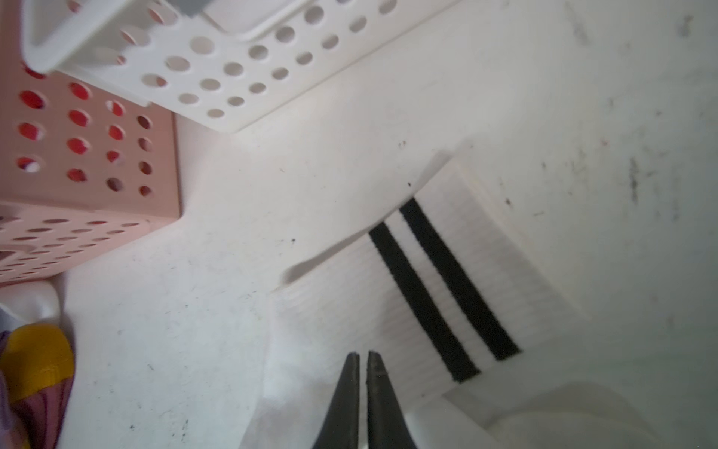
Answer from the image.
The lateral and vertical move bringing the gripper in line with the white basket at [220, 77] is 6.6 cm left and 9.2 cm up.
To be level with the pink basket at [88, 164], the gripper must still advance 6.2 cm.
To grasp the pink basket at [88, 164], the jaws have to slide left.
